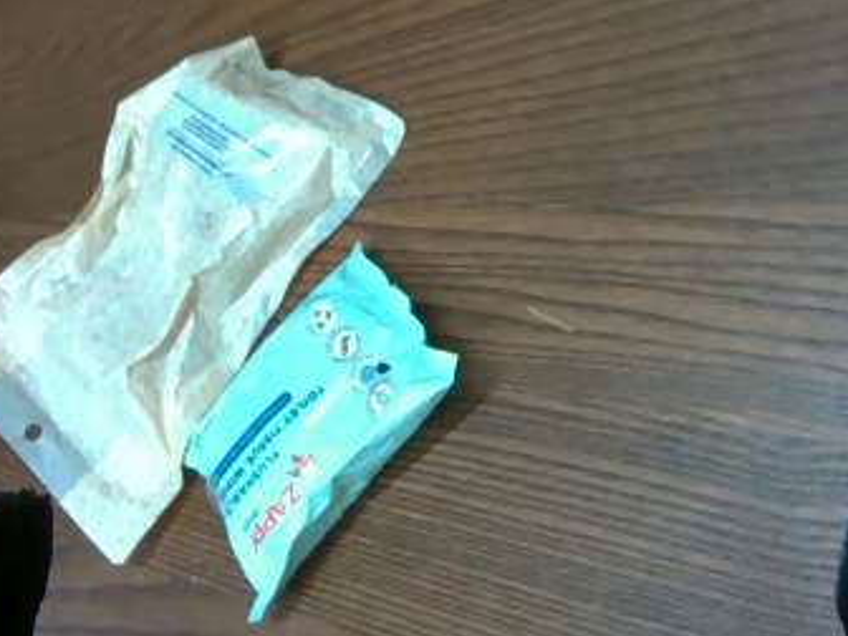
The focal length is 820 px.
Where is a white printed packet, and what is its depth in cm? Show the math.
Location: (89, 347)
Opposite edges: (21, 453), (315, 78)
Span in the image = sqrt((315 - 21)^2 + (453 - 78)^2) = 477 px
Real span: about 23.1 cm
Distance = focal length * real span / span in the image = 820 * 23.1 / 477 = 39.7 cm
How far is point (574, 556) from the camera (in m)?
0.265
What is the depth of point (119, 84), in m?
0.479
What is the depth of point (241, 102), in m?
0.382
